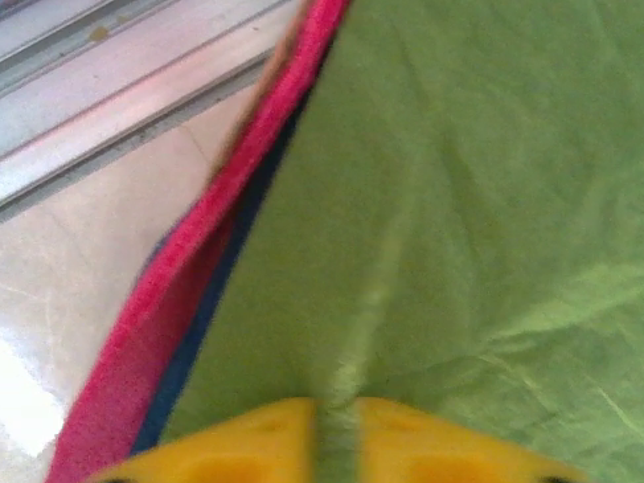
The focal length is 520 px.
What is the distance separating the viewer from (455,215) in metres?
0.075

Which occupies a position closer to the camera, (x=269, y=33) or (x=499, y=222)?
(x=499, y=222)

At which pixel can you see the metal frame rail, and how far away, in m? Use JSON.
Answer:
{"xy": [87, 84], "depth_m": 0.159}

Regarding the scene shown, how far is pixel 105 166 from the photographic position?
0.415 ft

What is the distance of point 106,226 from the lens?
12.6 cm

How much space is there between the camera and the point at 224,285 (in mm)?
79

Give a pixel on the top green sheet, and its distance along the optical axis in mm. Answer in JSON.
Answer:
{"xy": [511, 175], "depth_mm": 75}

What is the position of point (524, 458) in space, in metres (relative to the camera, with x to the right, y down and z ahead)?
(0.027, 0.029, 0.069)

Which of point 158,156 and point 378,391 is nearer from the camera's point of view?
point 378,391

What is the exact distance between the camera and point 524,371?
81 mm

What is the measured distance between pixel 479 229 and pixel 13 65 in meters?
0.152

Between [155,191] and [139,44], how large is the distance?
0.062 meters

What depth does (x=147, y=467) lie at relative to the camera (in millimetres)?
67

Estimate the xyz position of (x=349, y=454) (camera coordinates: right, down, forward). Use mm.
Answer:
(4, 34, 83)

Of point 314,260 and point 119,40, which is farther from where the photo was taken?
point 119,40

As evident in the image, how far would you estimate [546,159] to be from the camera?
0.075 m

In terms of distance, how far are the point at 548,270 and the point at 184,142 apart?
88 mm

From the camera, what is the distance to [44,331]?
128 mm

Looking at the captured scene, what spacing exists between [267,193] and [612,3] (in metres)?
0.057
